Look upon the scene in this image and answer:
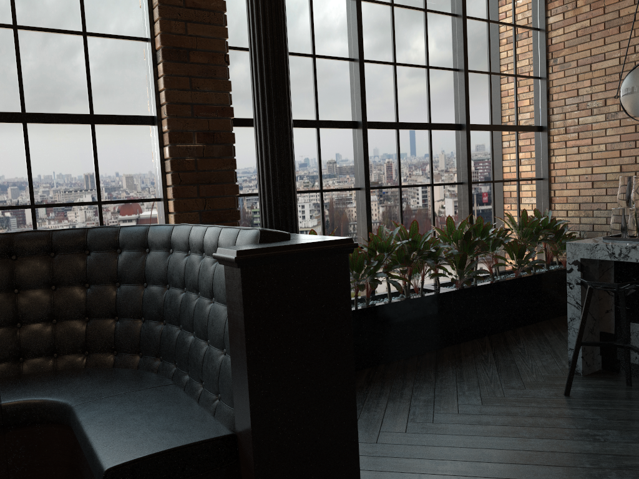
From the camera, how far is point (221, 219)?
3843 millimetres

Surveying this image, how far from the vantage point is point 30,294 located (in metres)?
2.84

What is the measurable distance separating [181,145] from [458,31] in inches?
119

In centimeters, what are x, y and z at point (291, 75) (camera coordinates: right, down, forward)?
(-22, -128, 432)

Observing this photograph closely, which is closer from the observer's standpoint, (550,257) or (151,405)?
(151,405)

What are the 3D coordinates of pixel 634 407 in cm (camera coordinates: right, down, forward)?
(180, 96, 316)

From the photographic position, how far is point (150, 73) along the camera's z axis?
3.74 meters

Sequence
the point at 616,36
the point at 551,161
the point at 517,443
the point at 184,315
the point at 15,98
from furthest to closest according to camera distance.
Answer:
the point at 551,161 > the point at 616,36 > the point at 15,98 > the point at 517,443 > the point at 184,315

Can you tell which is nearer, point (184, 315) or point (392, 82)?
point (184, 315)

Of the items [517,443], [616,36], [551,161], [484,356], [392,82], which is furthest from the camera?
[551,161]

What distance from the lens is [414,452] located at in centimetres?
277

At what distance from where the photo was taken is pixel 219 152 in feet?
12.5

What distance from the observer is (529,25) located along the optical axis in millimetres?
5793

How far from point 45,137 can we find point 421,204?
3.13 meters

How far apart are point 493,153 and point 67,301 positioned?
4270 millimetres

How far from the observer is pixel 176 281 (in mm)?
2616

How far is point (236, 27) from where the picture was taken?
160 inches

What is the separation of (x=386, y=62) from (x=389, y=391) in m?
2.80

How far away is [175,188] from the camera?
3.66 m

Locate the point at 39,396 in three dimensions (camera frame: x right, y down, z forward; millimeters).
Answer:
(-1218, 683, 2408)

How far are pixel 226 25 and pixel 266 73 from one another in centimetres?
130

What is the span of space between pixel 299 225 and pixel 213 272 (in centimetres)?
217

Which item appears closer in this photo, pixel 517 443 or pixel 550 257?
pixel 517 443
